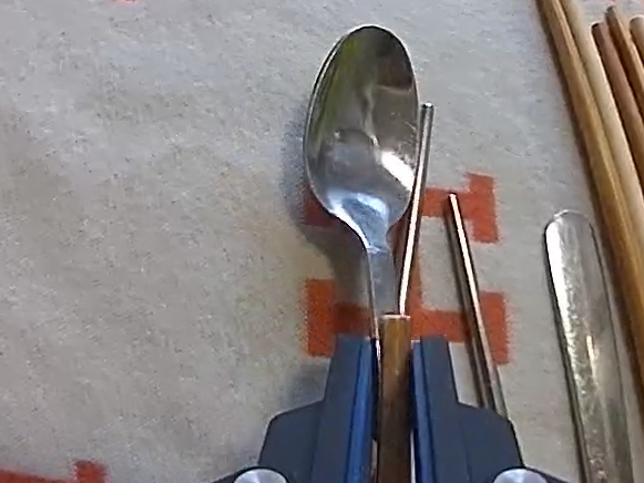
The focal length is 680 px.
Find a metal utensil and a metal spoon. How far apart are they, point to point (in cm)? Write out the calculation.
Metal utensil: at (574, 254), depth ≈ 16.2 cm
Metal spoon: at (365, 93), depth ≈ 14.9 cm
Gap in the image plane ≈ 6.3 cm
Depth gap = 16.2 − 14.9 = 1.3 cm
Straight-line distance = √(gap in the image plane² + depth gap²) = √(6.3² + 1.3²) = 6.4 cm
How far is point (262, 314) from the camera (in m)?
0.14
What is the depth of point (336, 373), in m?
0.11
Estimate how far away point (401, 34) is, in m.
0.17
